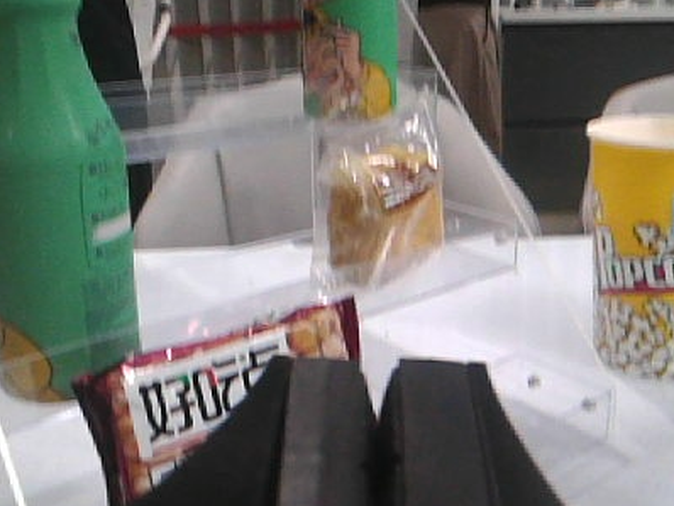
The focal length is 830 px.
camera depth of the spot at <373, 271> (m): 0.486
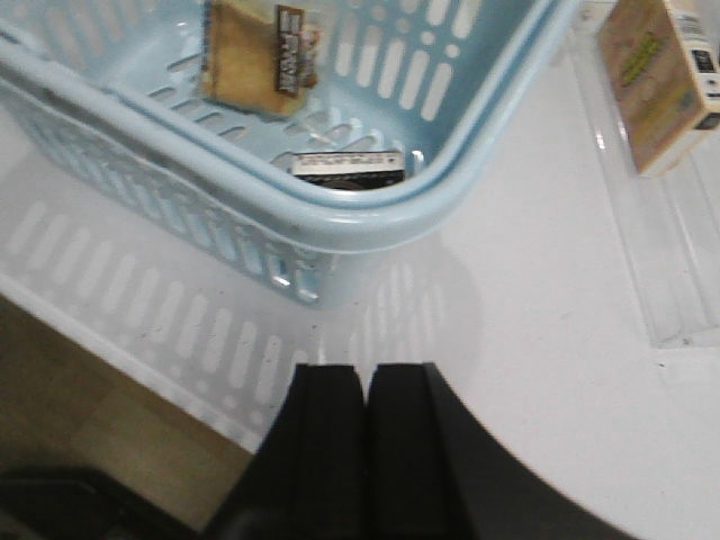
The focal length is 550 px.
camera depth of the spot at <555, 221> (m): 0.428
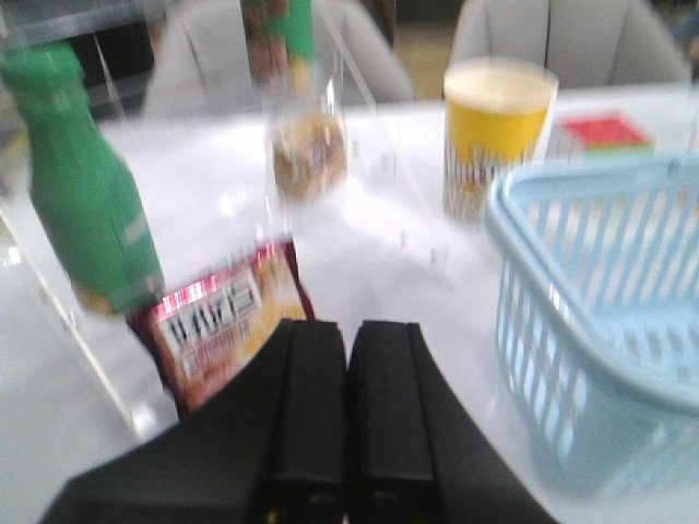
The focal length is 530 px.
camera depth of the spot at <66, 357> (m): 0.520
